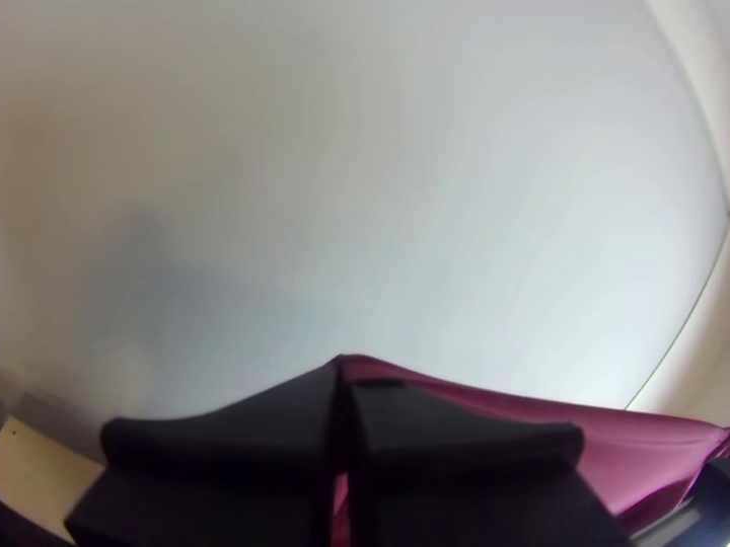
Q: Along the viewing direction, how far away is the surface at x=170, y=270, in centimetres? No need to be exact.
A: 34 centimetres.
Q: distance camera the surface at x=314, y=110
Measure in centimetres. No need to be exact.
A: 31 centimetres, roughly.
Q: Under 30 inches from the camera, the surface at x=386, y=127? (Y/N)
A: Y
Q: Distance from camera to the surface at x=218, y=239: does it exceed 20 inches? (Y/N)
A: N
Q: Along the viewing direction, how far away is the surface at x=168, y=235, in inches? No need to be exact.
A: It's about 13 inches away.
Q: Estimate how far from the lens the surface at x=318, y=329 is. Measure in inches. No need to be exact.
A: Close to 16 inches.
